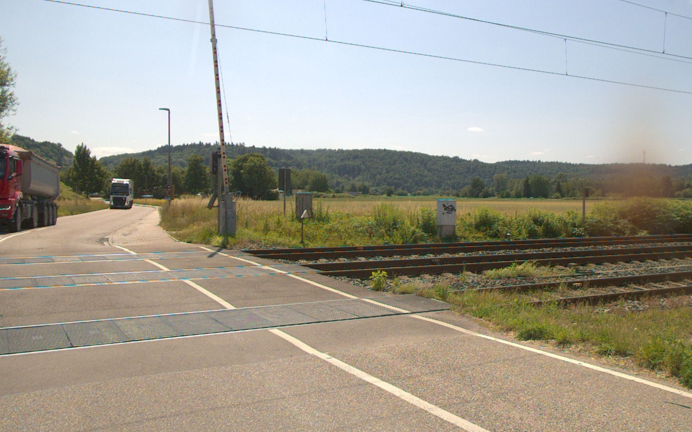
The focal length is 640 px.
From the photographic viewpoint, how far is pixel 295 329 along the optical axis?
797 cm

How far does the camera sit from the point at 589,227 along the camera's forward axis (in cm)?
2905

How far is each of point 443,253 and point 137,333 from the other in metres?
13.0

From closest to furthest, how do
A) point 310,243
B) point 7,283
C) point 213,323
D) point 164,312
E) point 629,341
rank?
point 629,341 < point 213,323 < point 164,312 < point 7,283 < point 310,243

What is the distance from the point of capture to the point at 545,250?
19.7 meters

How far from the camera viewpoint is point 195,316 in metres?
8.78

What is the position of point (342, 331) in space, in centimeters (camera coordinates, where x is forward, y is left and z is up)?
(776, 4, -133)

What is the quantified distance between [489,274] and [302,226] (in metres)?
10.3

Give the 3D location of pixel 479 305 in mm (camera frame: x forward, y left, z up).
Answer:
(9169, -1934, -1233)

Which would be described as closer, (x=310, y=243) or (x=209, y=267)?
(x=209, y=267)

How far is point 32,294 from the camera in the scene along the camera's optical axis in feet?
33.6

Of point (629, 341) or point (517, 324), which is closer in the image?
point (629, 341)

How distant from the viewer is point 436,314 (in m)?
8.97

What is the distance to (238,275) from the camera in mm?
12639

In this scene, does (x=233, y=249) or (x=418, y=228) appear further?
(x=418, y=228)

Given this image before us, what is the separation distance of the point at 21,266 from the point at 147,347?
8.73m

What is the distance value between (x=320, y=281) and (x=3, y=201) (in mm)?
19476

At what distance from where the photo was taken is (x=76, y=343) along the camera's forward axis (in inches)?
282

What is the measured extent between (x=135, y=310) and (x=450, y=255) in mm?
10875

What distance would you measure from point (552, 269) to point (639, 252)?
16.8ft

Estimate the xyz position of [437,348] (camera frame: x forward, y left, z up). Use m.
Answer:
(6.86, -0.99, -1.36)

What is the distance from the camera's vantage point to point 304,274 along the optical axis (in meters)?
12.9

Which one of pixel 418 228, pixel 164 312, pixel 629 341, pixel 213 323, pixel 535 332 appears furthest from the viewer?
pixel 418 228
